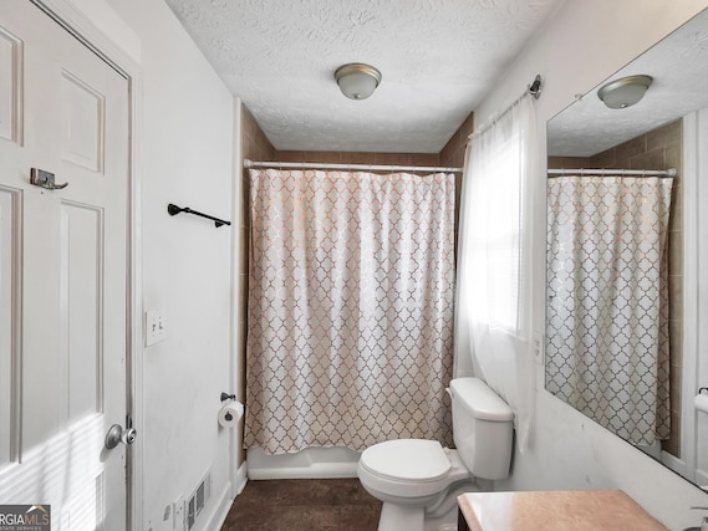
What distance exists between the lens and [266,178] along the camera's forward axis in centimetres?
229

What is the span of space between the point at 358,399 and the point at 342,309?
0.61 metres

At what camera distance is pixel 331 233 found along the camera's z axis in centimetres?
231

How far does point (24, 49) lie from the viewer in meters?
0.81

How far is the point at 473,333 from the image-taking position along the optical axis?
2038 mm

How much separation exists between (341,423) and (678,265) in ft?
6.68

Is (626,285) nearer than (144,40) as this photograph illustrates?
Yes

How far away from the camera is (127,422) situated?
1.16 metres

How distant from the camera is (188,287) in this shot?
5.26 ft

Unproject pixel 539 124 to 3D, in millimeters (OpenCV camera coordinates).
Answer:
(771, -582, 1439)

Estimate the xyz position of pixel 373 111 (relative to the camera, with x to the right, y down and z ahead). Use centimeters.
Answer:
(14, -100, 231)

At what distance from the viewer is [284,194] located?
2.29m

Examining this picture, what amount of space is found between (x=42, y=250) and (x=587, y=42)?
1684 mm

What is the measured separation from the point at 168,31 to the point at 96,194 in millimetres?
795

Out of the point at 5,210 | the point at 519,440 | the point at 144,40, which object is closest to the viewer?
the point at 5,210

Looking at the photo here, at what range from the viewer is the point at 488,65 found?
1.70 meters

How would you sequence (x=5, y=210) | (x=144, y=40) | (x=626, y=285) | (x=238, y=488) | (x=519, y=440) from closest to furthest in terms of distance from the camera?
(x=5, y=210) → (x=626, y=285) → (x=144, y=40) → (x=519, y=440) → (x=238, y=488)

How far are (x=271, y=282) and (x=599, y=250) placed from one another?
176 centimetres

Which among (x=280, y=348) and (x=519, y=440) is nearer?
(x=519, y=440)

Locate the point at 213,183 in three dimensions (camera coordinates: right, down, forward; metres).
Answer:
(-0.72, -0.42, 1.88)

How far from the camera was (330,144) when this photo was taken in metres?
3.01

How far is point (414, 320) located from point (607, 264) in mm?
1364

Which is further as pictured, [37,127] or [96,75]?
[96,75]
